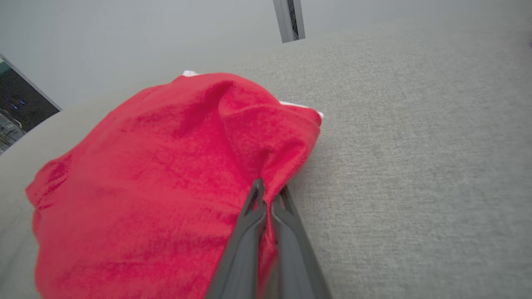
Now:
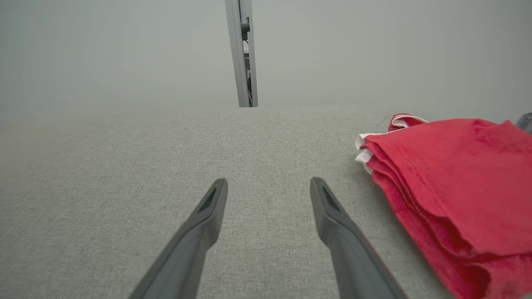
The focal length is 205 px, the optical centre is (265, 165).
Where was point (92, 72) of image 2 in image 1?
[127, 44]
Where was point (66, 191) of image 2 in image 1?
hidden
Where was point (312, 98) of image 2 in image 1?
[377, 18]
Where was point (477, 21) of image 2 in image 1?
out of view
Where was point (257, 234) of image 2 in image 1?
[370, 206]
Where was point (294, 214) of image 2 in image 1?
[427, 170]
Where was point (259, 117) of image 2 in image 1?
[322, 44]
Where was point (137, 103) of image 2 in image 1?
[176, 69]
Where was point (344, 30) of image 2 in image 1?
out of view
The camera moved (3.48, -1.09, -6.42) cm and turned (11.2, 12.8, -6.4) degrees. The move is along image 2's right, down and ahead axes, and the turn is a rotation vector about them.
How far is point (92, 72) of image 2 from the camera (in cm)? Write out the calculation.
Same point in image 1: (127, 44)
Lens distortion: too large to triangulate
Estimated depth ≈ 65.0 cm
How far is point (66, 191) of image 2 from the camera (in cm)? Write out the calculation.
Same point in image 1: hidden, so can't triangulate
Estimated depth ≈ 22.3 cm
